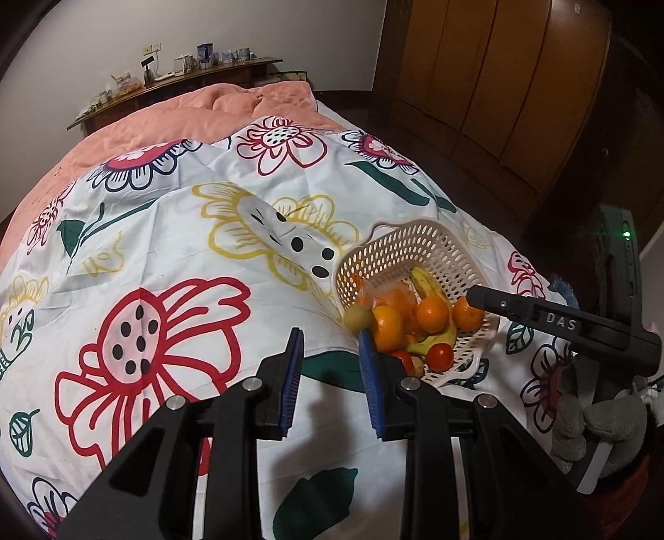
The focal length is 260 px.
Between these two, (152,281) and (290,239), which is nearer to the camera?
(152,281)

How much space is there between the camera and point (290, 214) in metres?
0.366

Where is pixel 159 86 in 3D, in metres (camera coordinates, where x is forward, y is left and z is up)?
(1.307, 1.380, 1.511)

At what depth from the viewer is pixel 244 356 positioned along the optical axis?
15.2cm

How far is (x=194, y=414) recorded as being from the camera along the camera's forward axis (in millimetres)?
65

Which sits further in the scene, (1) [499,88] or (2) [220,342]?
(1) [499,88]

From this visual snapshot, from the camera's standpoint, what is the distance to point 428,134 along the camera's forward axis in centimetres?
177.1

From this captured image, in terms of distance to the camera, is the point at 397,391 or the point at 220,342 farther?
the point at 220,342

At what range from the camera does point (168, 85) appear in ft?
4.562

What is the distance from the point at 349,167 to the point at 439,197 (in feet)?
0.737

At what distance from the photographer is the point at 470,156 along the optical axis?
1504mm

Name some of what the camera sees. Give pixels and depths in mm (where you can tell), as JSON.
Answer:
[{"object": "pink blanket", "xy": [208, 107]}, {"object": "yellow-green round fruit", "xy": [358, 316], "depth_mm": 221}, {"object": "cream perforated basket", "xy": [415, 244], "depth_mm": 309}]

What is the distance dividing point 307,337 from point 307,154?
354 mm

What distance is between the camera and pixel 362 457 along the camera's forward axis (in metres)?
0.110

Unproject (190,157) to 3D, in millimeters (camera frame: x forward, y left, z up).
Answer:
(353, 235, 193)

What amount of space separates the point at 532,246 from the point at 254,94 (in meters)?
1.769

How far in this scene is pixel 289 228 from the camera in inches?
13.30

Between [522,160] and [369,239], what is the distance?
1599 millimetres
